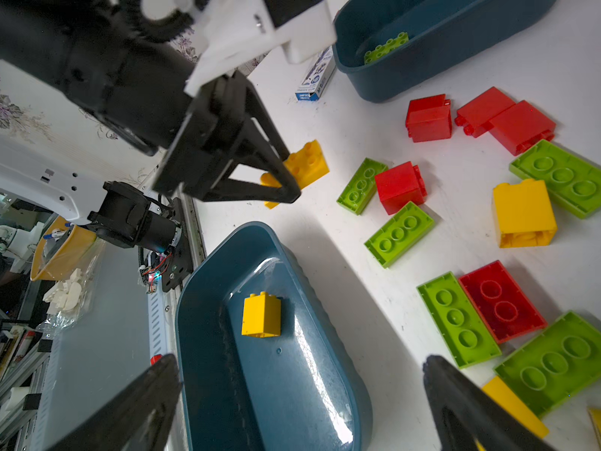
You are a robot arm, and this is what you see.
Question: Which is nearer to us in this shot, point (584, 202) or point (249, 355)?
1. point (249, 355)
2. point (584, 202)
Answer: 2. point (584, 202)

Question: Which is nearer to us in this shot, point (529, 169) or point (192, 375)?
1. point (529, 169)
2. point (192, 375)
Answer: 1. point (529, 169)

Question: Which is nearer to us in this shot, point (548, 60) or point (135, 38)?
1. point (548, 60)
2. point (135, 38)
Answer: 2. point (135, 38)

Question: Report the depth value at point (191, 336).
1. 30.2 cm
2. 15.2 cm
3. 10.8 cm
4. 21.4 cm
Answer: 1. 30.2 cm

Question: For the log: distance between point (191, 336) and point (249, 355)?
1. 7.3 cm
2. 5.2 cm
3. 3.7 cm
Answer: 1. 7.3 cm

